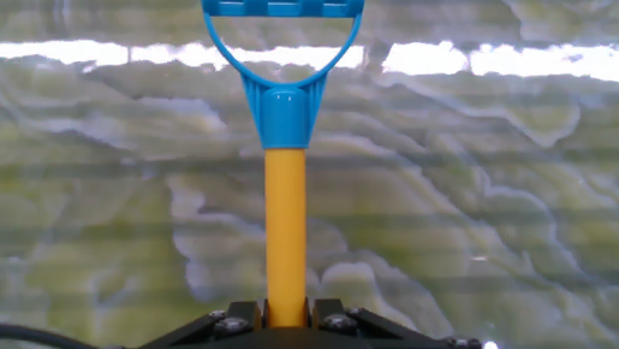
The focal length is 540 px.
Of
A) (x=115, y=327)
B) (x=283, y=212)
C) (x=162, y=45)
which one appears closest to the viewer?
(x=283, y=212)

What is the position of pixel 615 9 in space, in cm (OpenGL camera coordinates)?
(21.9, 11.8, -39.2)

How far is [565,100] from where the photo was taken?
1.219 feet

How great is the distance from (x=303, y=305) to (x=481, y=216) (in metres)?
0.22

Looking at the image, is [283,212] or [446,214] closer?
[283,212]

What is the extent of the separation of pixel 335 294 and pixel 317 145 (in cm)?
9.4

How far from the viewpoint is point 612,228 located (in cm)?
35.1

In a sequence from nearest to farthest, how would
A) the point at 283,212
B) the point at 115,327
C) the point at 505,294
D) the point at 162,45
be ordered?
the point at 283,212
the point at 115,327
the point at 505,294
the point at 162,45

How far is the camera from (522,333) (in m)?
0.33

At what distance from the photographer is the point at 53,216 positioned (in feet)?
1.08

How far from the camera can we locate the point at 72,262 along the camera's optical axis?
322 millimetres

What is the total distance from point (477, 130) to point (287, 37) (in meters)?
0.14

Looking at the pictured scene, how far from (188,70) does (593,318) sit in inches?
11.68

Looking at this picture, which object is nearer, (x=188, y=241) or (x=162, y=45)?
(x=188, y=241)

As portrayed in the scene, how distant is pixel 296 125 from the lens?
157 millimetres

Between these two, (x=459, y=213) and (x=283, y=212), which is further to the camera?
(x=459, y=213)

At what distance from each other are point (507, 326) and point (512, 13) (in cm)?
21.3

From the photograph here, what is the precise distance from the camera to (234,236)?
0.33m

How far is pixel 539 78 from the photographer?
1.228 feet

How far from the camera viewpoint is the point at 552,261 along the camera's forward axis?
1.124ft

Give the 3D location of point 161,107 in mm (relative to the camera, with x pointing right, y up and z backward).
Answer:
(-96, 44, -351)

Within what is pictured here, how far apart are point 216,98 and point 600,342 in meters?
0.28

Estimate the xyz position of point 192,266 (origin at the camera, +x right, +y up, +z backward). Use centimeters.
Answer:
(-7.0, -5.5, -32.7)
